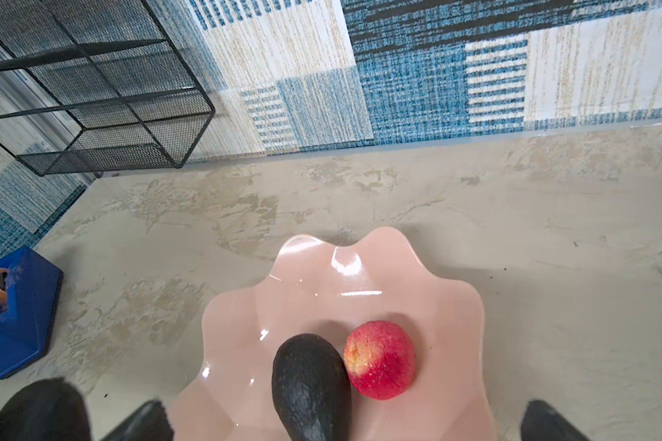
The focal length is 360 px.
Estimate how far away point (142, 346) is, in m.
0.427
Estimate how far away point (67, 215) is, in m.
0.700
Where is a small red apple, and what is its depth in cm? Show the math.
Position in the image: (377, 350)
Endpoints: (347, 370), (414, 348)
Apparent size = √((414 - 347)² + (370 - 348)²) = 71 px
Physical size ≈ 5.6 cm
Depth = focal length × physical size / apparent size = 360 × 5.6 / 71 = 28.4 cm
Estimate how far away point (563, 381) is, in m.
0.279
